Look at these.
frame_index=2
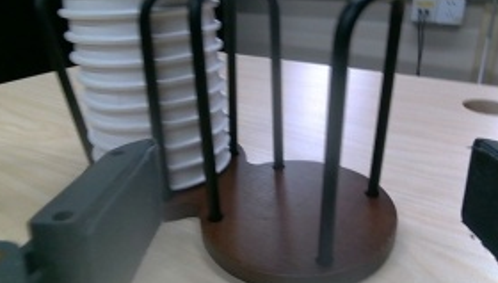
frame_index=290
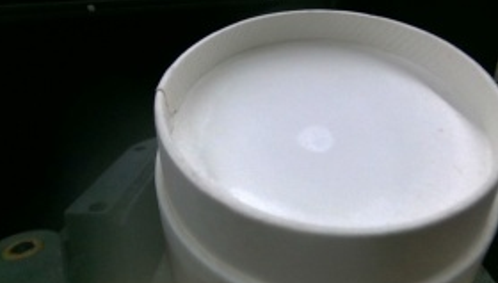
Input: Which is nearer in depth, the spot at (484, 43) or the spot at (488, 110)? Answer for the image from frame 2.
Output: The spot at (488, 110).
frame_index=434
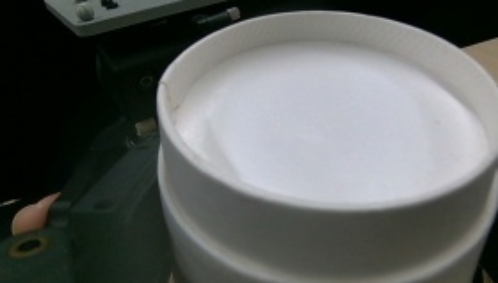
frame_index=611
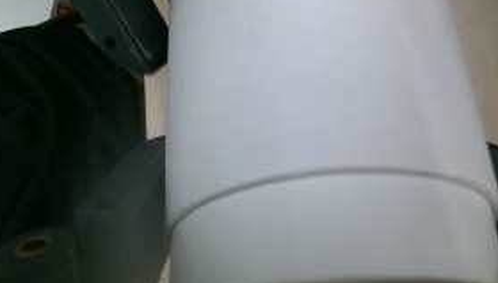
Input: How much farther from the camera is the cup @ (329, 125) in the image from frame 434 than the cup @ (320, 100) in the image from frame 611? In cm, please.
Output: 2.0 cm.
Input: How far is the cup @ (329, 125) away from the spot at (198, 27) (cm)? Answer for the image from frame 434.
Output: 10.4 cm.
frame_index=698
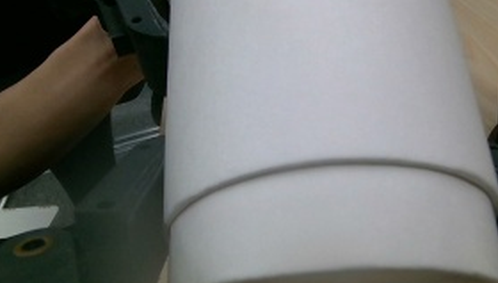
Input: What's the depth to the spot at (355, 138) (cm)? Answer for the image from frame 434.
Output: 7.1 cm.
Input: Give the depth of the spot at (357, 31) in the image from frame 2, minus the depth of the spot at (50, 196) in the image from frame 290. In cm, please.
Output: 30.6 cm.
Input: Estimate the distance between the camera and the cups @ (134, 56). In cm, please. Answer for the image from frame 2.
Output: 19.9 cm.
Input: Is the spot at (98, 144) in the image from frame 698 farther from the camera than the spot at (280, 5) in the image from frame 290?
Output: No.
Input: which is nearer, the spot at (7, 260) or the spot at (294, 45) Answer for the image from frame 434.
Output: The spot at (7, 260).
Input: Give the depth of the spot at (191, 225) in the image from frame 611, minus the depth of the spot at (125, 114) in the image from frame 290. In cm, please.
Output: -110.8 cm.
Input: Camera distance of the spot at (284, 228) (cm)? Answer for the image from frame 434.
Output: 5.3 cm.
